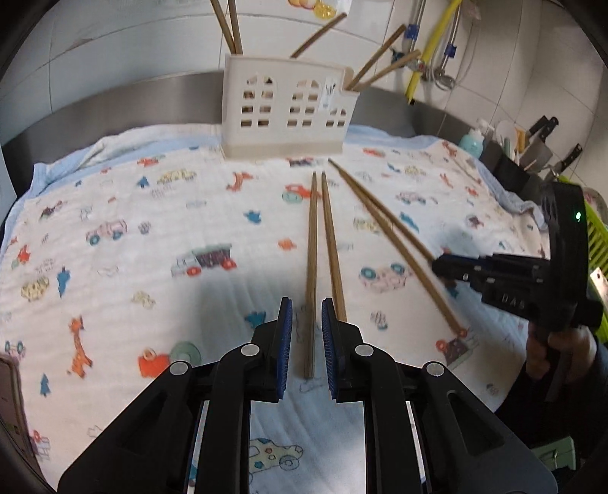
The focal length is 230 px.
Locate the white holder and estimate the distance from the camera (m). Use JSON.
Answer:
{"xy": [289, 110], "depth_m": 0.265}

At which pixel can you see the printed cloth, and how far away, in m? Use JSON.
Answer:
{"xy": [114, 213], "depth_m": 0.187}

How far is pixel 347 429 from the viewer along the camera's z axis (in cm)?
10.8

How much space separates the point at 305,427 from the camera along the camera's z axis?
4.21 inches

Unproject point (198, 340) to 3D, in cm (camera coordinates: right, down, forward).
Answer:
(-7.0, 6.1, 13.2)

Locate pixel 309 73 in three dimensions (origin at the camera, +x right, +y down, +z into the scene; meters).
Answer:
(0.004, -0.212, 0.231)

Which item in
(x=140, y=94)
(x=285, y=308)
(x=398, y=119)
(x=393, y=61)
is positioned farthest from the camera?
(x=398, y=119)

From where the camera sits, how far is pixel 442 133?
0.581 meters

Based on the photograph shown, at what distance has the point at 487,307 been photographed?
0.192 m

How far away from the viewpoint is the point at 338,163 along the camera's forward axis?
335mm

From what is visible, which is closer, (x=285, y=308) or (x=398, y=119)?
(x=285, y=308)

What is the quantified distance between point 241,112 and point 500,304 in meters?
0.330

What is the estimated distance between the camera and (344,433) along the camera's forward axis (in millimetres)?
107

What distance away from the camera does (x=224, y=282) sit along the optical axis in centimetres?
16.5

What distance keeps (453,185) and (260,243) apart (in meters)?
0.398

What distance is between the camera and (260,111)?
0.253 metres

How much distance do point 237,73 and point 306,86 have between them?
0.088m

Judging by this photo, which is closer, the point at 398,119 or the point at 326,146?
the point at 326,146

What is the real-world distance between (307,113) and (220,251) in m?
0.218
